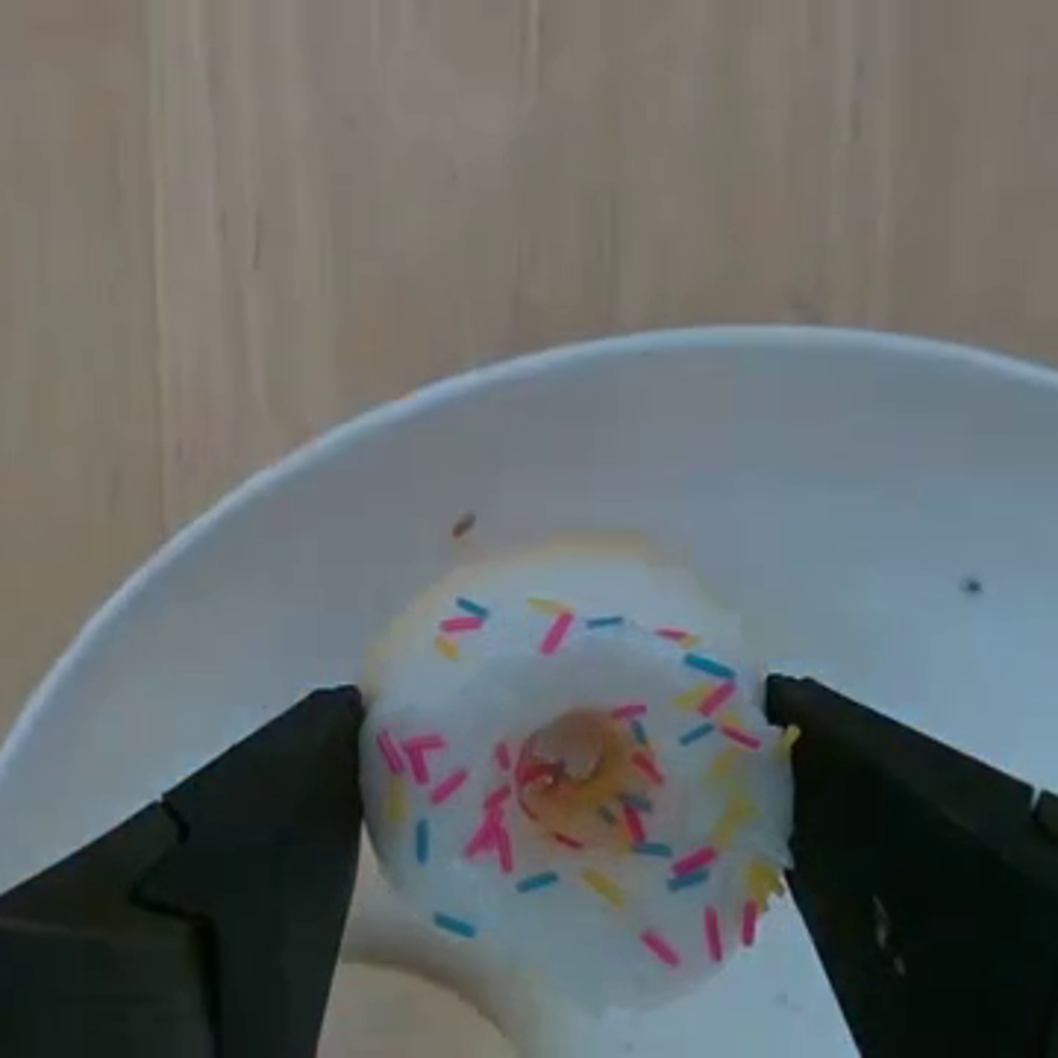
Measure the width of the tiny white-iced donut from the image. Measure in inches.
1.7 inches
